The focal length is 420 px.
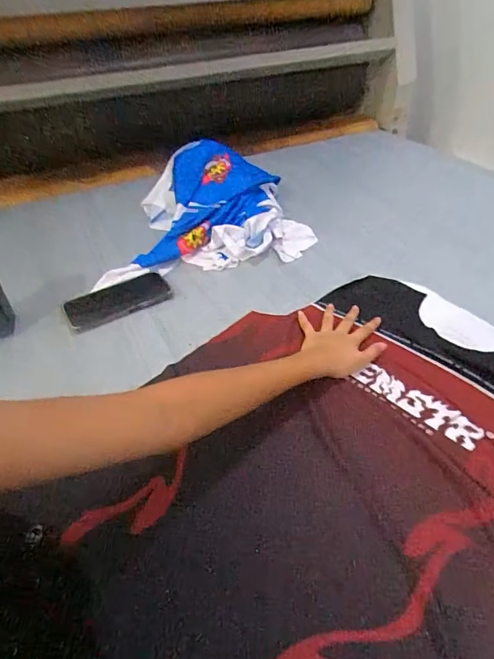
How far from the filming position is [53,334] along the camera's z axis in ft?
2.19

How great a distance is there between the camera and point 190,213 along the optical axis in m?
0.85

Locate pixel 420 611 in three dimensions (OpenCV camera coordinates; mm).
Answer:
(152, 247, 368)

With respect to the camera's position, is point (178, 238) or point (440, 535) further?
point (178, 238)

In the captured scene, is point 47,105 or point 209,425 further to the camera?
point 47,105

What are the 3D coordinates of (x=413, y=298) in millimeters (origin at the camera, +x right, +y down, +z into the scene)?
(270, -50, 678)

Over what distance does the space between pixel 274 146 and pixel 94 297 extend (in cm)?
88.3

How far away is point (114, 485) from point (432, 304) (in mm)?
545

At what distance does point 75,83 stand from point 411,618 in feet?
3.82

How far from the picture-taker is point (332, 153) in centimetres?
131.5

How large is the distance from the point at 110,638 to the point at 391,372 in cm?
43.4

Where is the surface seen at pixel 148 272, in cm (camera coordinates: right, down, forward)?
(-18.1, -10.5, 77.2)

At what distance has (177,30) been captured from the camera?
4.185 feet

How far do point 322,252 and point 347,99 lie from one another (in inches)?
36.84

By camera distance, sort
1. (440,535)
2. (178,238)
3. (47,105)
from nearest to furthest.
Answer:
(440,535) → (178,238) → (47,105)

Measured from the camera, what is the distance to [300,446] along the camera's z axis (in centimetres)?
49.5

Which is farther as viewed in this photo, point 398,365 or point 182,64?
point 182,64

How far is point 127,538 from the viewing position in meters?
0.42

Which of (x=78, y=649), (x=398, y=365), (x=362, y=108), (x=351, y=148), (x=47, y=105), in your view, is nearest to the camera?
(x=78, y=649)

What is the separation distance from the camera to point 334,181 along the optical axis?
4.489ft

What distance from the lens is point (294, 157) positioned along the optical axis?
1325 millimetres

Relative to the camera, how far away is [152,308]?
27.55 inches

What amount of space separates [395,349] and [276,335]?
17.6 centimetres
